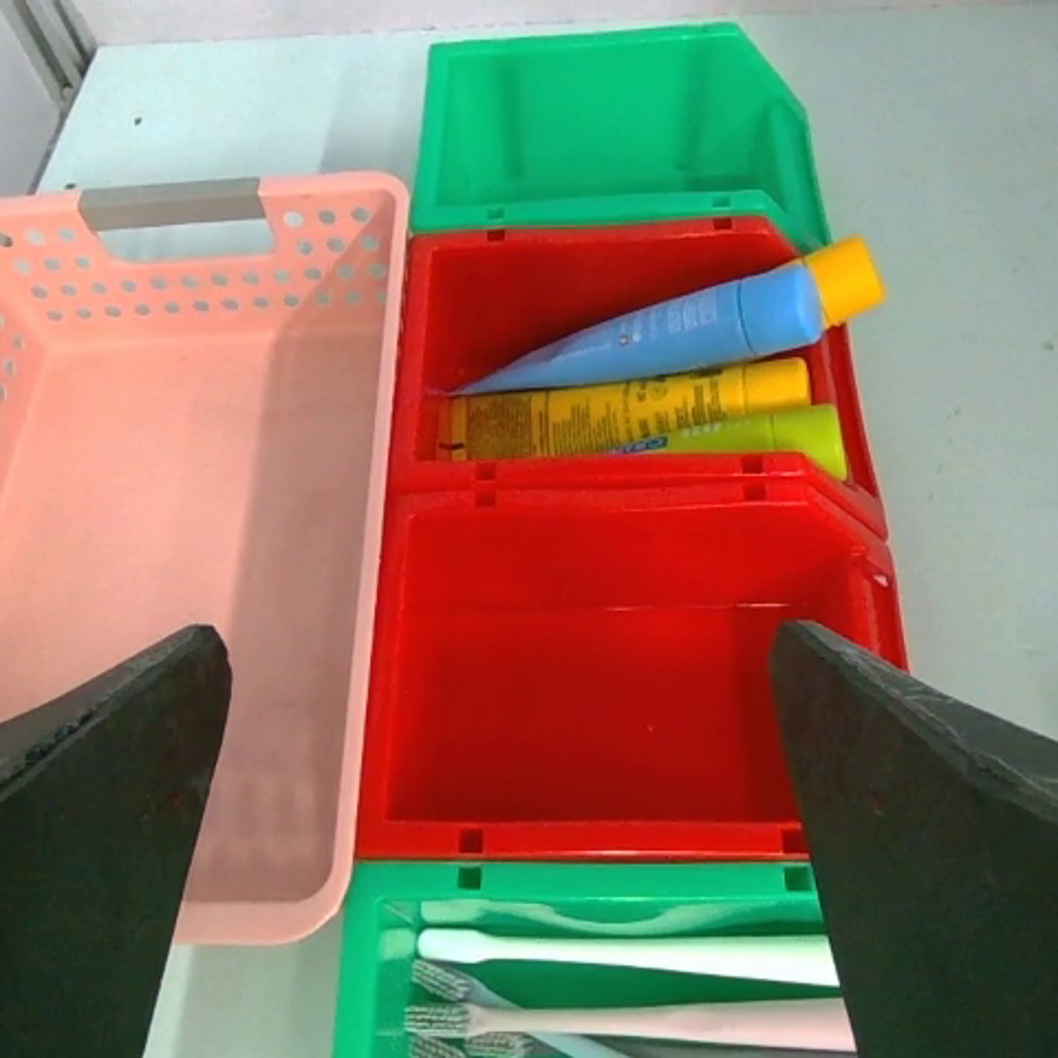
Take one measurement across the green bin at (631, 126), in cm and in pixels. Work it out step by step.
Physical size ~ 18.5 cm
Edges: (423, 121), (810, 139)
Apparent size = sqrt((810 - 423)**2 + (139 - 121)**2) = 387 px
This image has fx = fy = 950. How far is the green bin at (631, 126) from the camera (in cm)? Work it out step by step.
Distance = focal length * physical size / apparent size = 950 * 18.5 / 387 = 45.4 cm
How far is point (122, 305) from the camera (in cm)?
44.6
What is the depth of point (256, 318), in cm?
45.1
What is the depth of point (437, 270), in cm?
37.9
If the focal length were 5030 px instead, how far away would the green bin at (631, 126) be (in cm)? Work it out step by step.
Distance = focal length * physical size / apparent size = 5030 * 18.5 / 387 = 240.5 cm
